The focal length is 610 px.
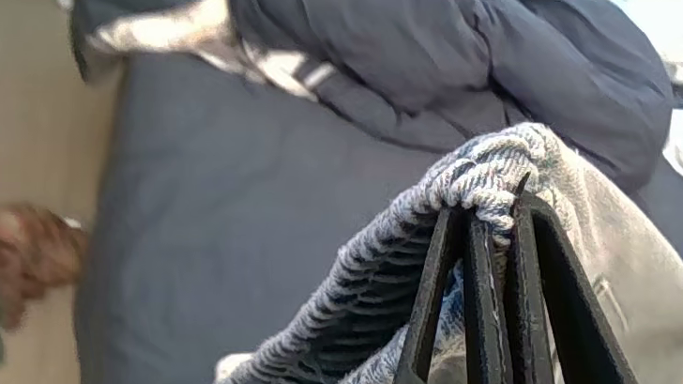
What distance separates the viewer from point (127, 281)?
856 millimetres

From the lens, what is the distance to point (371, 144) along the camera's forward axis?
1.142 meters

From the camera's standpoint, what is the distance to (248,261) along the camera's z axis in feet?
3.026

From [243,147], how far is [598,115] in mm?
647

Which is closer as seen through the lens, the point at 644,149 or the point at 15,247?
the point at 644,149

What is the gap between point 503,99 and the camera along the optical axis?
116.1 centimetres

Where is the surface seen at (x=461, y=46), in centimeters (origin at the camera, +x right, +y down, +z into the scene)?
(21.6, -26.1, 109.3)

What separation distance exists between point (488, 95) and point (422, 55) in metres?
0.159

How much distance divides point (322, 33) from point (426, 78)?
0.651ft

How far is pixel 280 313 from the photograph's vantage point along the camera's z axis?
0.877 meters

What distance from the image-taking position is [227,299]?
34.21 inches

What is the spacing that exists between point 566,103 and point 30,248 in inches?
44.68

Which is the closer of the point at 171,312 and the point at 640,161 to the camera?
the point at 171,312

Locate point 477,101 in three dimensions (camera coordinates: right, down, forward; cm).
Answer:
(25.9, -17.2, 115.1)

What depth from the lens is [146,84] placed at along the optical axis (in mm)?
1144

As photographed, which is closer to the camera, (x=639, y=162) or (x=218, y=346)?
(x=218, y=346)

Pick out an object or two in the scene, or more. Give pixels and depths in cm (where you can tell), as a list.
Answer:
- garment (629, 257)
- dark blue duvet (422, 32): 109.0 cm

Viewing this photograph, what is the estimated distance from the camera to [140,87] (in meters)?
1.141
